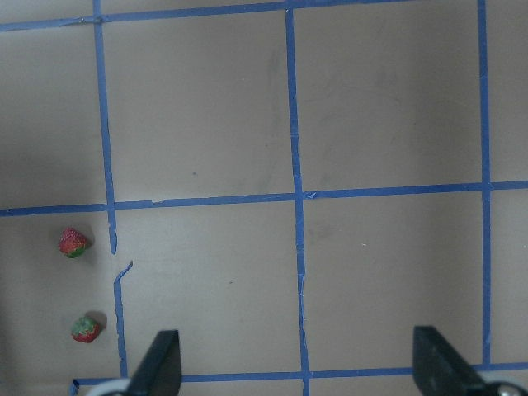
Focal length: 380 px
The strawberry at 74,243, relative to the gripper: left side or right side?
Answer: left
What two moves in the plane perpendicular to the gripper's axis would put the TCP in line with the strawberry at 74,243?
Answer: left by 26.1 cm / down by 3.4 cm
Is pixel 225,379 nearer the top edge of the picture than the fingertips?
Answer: no
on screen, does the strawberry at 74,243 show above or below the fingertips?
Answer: above
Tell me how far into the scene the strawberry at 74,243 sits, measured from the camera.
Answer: 49.2 cm
